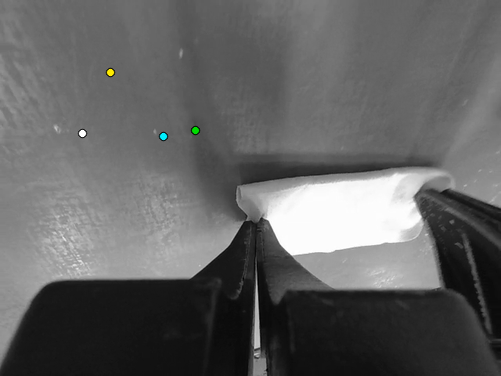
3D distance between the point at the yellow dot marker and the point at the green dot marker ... 32 mm
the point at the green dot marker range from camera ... 108 mm
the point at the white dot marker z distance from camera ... 96 mm
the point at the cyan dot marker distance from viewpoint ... 106 mm
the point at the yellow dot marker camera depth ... 86 mm
